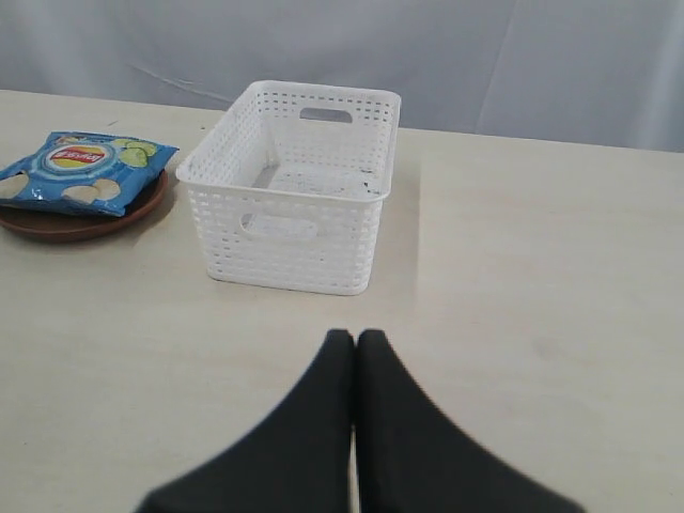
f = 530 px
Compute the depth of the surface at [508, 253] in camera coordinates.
459 millimeters
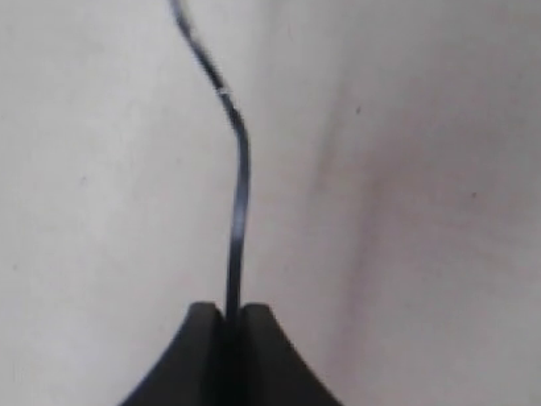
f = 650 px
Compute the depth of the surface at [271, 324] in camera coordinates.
107 millimeters
